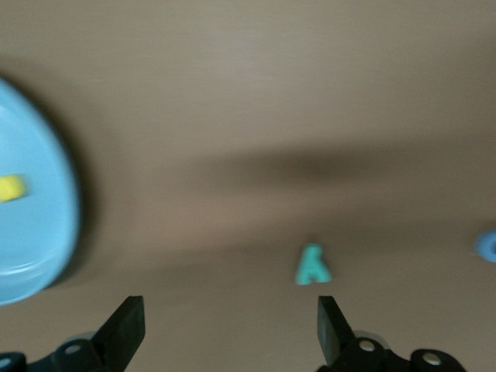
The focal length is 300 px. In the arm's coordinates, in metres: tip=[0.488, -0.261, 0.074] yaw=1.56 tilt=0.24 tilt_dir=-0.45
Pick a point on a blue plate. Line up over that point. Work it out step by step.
Blue plate: at (36, 232)
Going straight down, the gripper lands at: (247, 236)
Error right in the picture ≈ -0.178 m
Error up in the picture ≈ 0.003 m
Picture right, in the arm's axes = (cos(yaw), sin(yaw)) = (cos(1.56), sin(1.56)) = (0.011, 1.000)
Picture up, in the arm's axes = (-sin(yaw), cos(yaw)) = (-1.000, 0.011)
Move = error right · picture right + error up · picture up = -0.178 · (0.011, 1.000) + 0.003 · (-1.000, 0.011) = (-0.005, -0.178) m
Target = tip + move = (0.488, -0.261) + (-0.005, -0.178) = (0.483, -0.439) m
Distance to move = √((-0.005)² + (-0.178)²) = 0.178 m
Lined up to begin with (within 0.02 m)? 0.178 ≥ 0.02, so no
